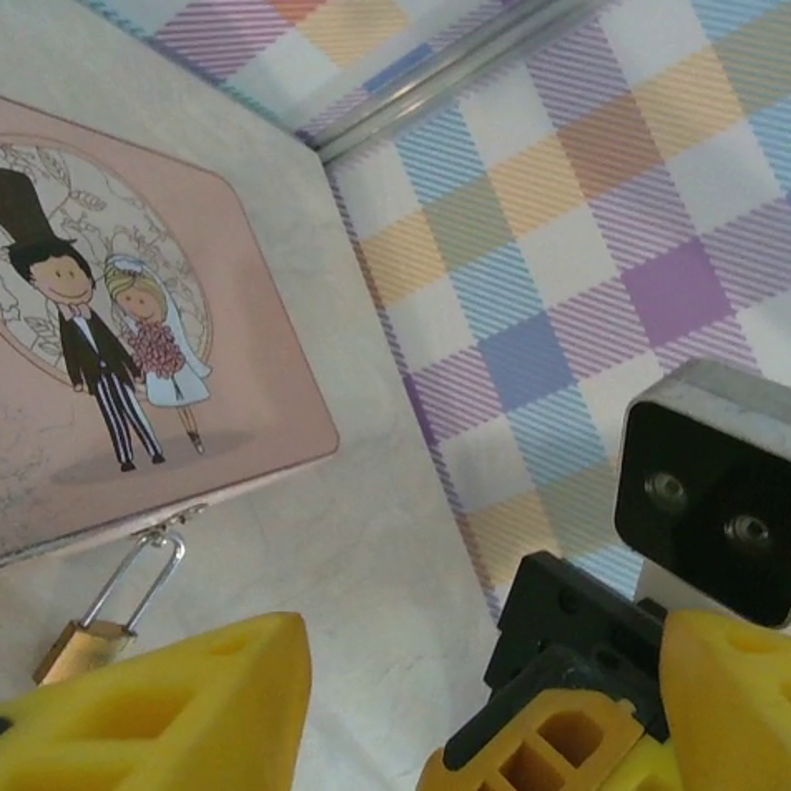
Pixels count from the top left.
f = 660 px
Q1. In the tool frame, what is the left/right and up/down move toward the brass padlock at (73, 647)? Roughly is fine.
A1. left: 6 inches; down: 5 inches

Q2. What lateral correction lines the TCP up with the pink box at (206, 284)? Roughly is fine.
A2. left: 5 inches

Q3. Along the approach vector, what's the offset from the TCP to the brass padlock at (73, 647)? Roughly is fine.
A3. about 5 inches

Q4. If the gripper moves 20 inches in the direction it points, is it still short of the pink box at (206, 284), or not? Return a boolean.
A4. false

